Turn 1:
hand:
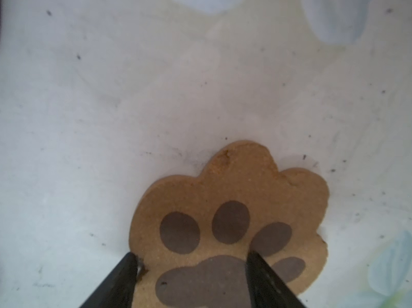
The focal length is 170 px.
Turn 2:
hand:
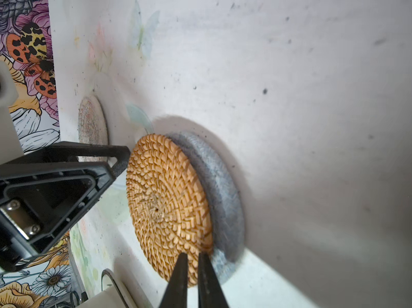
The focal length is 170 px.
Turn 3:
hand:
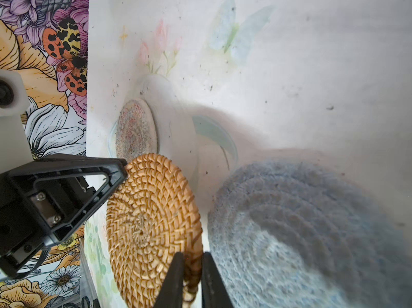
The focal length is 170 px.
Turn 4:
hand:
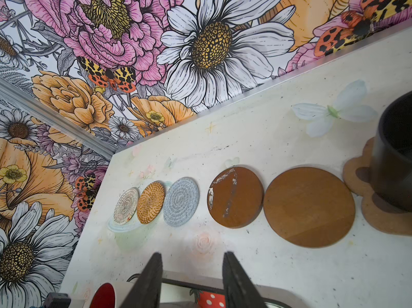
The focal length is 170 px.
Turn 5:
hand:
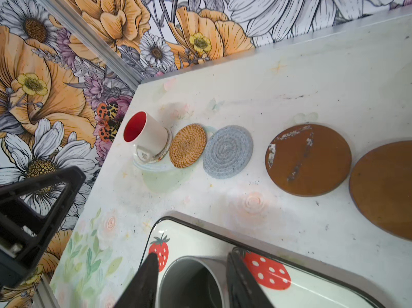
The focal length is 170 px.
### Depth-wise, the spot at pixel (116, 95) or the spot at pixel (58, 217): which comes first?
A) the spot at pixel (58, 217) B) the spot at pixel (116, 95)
A

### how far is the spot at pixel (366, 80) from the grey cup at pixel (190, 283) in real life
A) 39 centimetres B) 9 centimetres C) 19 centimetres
A

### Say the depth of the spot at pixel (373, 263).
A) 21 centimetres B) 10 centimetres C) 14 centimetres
A

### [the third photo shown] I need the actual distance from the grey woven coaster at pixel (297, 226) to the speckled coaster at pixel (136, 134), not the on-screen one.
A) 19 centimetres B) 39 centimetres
A

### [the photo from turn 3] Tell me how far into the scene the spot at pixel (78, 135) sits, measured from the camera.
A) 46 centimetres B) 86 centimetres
A

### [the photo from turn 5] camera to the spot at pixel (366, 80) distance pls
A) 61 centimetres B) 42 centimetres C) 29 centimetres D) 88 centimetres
C

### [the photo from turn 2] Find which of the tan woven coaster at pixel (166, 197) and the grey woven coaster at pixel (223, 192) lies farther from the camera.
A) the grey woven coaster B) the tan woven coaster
B

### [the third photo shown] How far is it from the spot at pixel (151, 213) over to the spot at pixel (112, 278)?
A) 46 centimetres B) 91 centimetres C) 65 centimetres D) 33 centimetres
D

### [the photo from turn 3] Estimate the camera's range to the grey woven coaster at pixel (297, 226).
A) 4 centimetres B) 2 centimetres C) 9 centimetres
C

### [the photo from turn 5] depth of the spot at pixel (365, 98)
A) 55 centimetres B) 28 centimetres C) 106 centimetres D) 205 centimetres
B

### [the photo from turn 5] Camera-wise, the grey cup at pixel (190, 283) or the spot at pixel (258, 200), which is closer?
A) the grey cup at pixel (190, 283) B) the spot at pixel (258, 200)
A

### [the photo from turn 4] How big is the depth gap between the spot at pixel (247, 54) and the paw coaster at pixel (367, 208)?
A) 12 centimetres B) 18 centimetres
B

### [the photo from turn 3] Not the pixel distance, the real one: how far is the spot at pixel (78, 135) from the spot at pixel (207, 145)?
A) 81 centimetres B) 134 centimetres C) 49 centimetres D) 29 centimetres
C

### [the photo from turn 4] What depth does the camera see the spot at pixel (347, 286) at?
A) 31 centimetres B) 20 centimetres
B

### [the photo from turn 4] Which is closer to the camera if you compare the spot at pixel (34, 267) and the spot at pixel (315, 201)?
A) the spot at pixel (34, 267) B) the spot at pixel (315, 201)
B

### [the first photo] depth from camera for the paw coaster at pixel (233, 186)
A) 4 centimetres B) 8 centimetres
B

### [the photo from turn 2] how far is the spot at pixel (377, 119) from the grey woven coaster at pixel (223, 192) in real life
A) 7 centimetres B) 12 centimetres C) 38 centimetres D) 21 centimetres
A

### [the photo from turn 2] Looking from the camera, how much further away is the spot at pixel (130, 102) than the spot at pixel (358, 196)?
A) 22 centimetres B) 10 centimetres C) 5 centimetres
B

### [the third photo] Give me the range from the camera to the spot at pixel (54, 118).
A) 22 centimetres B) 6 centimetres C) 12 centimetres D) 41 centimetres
D

